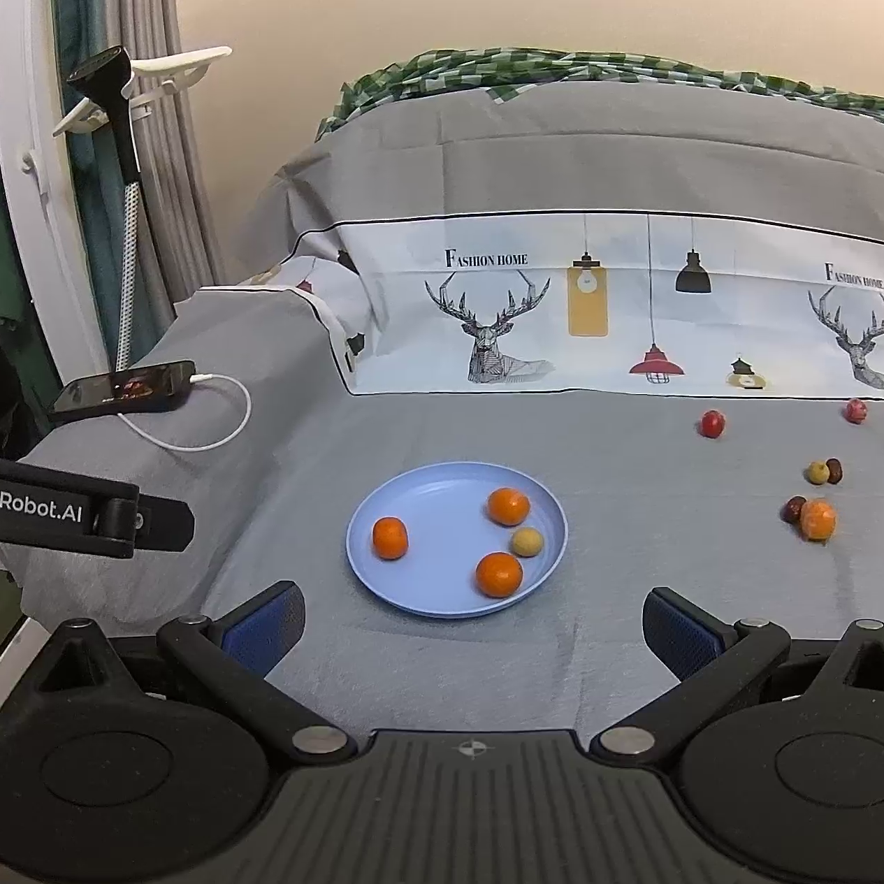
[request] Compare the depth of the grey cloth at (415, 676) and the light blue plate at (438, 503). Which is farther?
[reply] the light blue plate
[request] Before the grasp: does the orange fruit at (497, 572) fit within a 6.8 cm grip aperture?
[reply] yes
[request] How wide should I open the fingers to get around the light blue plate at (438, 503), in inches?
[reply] approximately 7.7 in
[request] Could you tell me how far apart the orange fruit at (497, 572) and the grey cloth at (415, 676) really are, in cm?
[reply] approximately 10.5 cm
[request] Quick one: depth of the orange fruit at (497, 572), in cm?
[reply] approximately 41.1 cm
